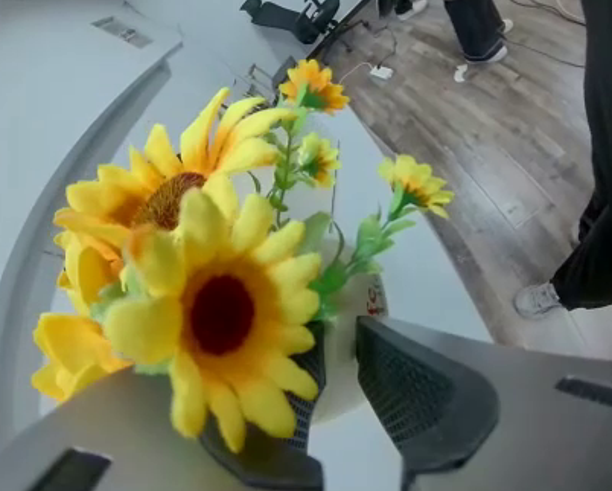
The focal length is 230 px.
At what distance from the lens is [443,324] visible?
0.825 feet

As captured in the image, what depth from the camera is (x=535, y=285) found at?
604 millimetres

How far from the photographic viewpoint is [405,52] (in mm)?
1233

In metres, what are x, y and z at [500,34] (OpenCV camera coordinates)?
(1.004, -1.097, 0.634)

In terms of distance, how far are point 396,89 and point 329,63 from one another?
3.939 feet

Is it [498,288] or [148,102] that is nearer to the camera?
[498,288]

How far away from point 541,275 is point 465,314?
0.766 metres

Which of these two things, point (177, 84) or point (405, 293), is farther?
point (177, 84)

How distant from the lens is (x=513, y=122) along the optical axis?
69.3 centimetres

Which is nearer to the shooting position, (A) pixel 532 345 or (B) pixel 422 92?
(A) pixel 532 345

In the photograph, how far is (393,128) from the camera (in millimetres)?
1233

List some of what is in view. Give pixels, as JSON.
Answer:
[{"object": "pot", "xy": [344, 356]}]

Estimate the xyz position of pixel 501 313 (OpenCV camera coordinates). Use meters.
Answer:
(0.741, 0.293, 0.699)

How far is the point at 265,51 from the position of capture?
6.891 feet

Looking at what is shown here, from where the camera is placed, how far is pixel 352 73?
1655 millimetres

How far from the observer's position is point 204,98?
1.757 m

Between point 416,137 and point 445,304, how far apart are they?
117.2cm

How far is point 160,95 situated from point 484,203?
2.223 meters
